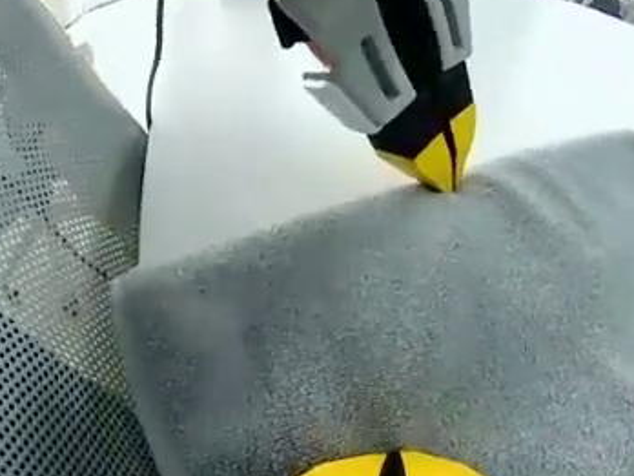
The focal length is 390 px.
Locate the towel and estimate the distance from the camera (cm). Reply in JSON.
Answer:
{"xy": [450, 331], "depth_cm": 13.7}

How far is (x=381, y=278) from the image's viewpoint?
154mm

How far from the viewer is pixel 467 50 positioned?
0.485ft

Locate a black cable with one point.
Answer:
(159, 28)

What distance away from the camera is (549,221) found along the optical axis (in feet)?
0.570

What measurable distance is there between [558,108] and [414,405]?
0.910 ft

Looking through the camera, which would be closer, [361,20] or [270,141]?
[361,20]

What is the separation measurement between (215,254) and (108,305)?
0.053 m

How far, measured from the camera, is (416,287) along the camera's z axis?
0.150m

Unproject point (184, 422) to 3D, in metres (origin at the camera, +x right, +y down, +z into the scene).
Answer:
(-0.049, 0.062, 0.119)

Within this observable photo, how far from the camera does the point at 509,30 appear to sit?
1.292 feet

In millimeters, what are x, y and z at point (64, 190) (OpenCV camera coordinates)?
(-115, -24, 147)

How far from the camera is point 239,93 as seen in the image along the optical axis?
0.254 meters

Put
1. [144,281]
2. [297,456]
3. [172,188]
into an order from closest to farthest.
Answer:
1. [297,456]
2. [144,281]
3. [172,188]

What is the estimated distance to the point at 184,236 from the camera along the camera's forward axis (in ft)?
0.568

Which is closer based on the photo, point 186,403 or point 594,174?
point 186,403

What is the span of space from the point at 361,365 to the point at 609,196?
0.194 meters

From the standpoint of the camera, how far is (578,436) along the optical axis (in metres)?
0.105

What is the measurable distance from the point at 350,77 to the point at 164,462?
146 millimetres
